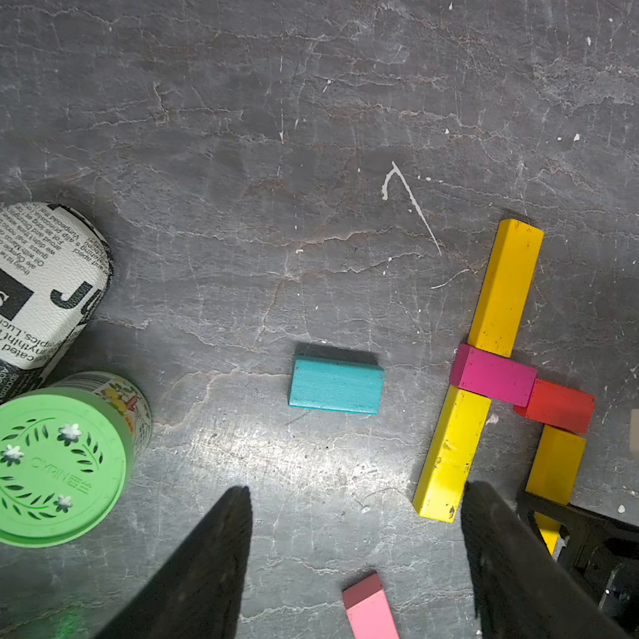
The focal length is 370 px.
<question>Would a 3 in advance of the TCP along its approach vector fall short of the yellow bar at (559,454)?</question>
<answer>yes</answer>
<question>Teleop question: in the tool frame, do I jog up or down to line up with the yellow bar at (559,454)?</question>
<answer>down</answer>
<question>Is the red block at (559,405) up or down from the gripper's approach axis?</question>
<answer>down</answer>
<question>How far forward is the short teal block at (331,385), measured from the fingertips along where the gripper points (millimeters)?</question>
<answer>128 mm</answer>
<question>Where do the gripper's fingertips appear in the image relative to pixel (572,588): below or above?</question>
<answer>above</answer>
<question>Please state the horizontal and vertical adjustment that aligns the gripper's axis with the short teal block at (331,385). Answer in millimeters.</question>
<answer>17 mm left, 65 mm down</answer>
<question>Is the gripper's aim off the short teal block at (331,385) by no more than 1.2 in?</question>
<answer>no</answer>
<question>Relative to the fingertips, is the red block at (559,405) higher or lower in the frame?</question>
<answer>higher</answer>
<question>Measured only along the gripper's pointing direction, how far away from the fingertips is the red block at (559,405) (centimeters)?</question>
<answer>15.7 cm</answer>
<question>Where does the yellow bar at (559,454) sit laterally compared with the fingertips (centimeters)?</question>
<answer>15.6 cm right</answer>
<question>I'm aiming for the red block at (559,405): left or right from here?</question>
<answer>right</answer>
